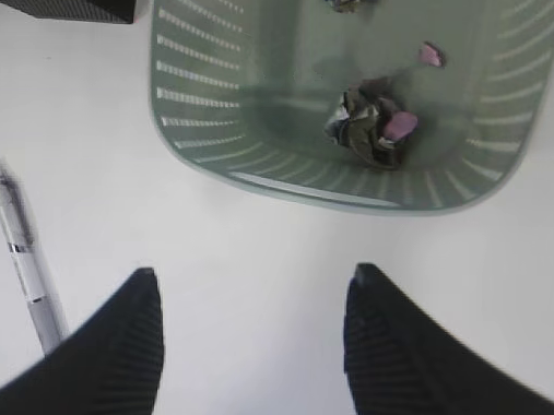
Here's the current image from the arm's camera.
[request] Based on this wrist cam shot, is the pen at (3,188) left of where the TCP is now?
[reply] Yep
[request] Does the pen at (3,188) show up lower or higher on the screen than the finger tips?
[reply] Higher
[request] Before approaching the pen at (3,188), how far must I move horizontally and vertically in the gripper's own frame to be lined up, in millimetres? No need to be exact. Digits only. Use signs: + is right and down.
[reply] -155, 83
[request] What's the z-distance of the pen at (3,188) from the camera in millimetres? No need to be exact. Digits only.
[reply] 349
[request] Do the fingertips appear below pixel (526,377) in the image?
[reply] Nope
